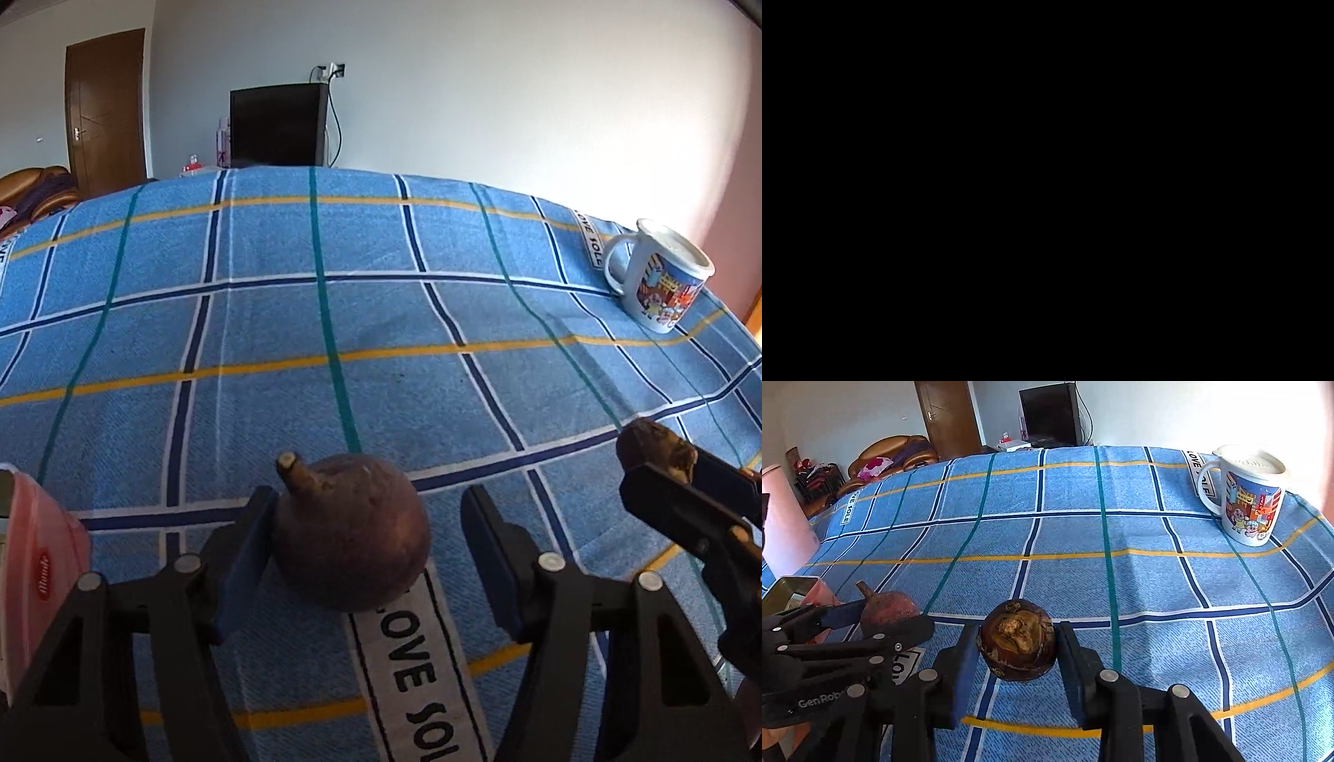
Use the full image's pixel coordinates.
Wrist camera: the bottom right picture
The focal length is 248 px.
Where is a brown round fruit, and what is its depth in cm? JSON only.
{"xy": [1018, 641], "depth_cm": 10.5}
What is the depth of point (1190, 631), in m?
0.137
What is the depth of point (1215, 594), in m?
0.155
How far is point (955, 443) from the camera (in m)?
3.928
